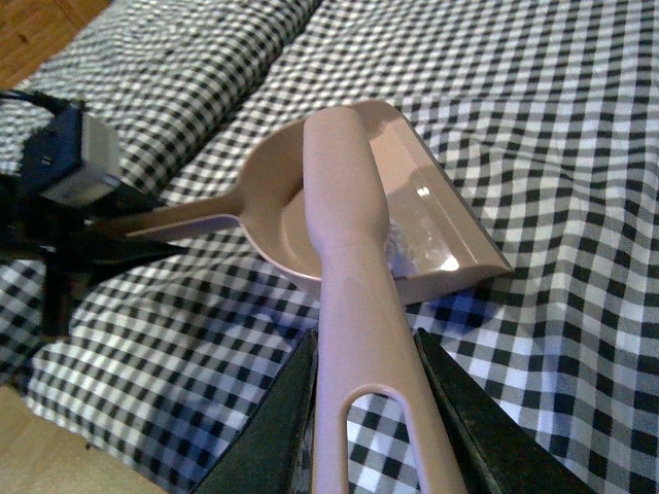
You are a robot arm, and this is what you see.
Input: What's the depth of the pink brush seen at 344,237 in this frame? [inches]
Output: About 5.0 inches
Input: Straight-line distance, the dustpan seen at 431,206 to the surface at 462,250? [inches]
Output: About 2.0 inches
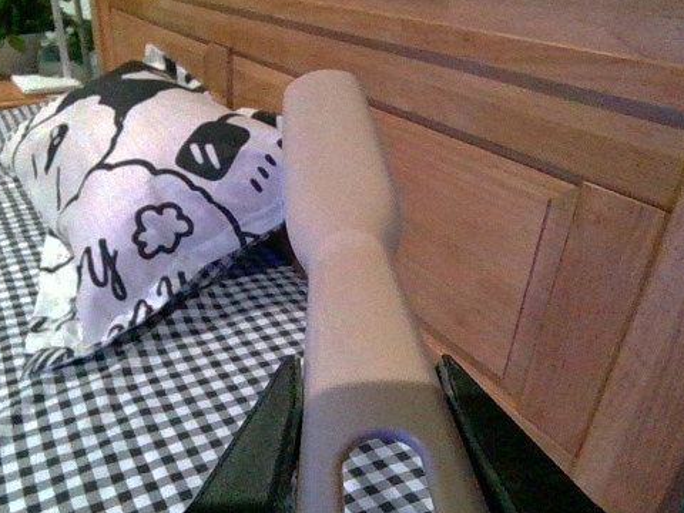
Input: What's the depth of the surface at 372,499 in this frame? [inches]
Output: About 17.6 inches
Input: Straight-line distance, the beige brush handle seen at 341,258 to the wooden headboard seen at 505,71? [inches]
Output: About 14.5 inches
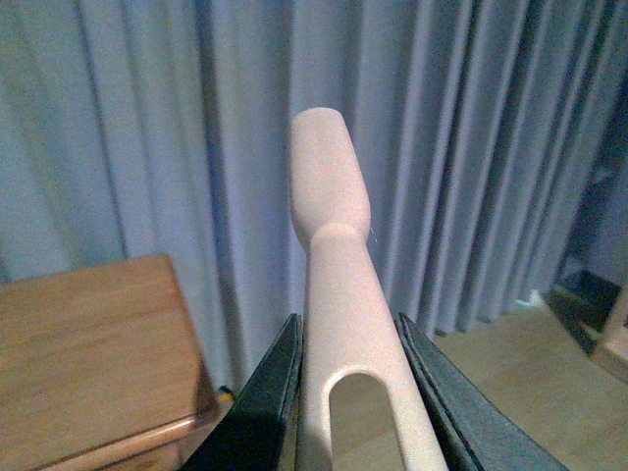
Input: What's the depth of the pale handle seen at 333,187 in this frame? [inches]
Output: About 5.7 inches
Input: Straight-line distance, the pale handle seen at 333,187 to the surface at 520,265? [inches]
Output: About 55.3 inches
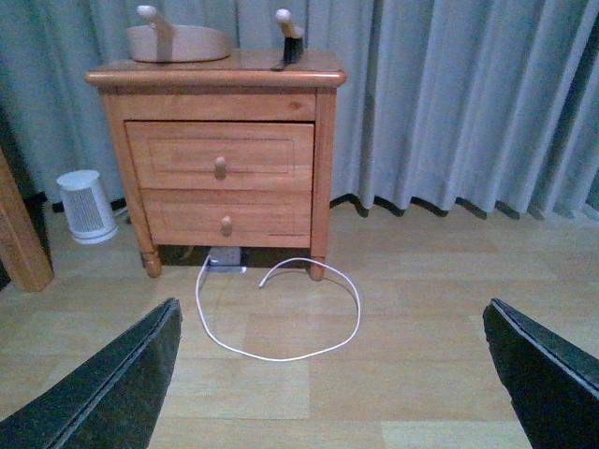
Input: What's the depth of the surface at 422,196 in this frame? [inches]
Output: About 43.7 inches
Input: Straight-line distance, the surface at 554,165 to the surface at 145,127? [inches]
Output: About 41.5 inches
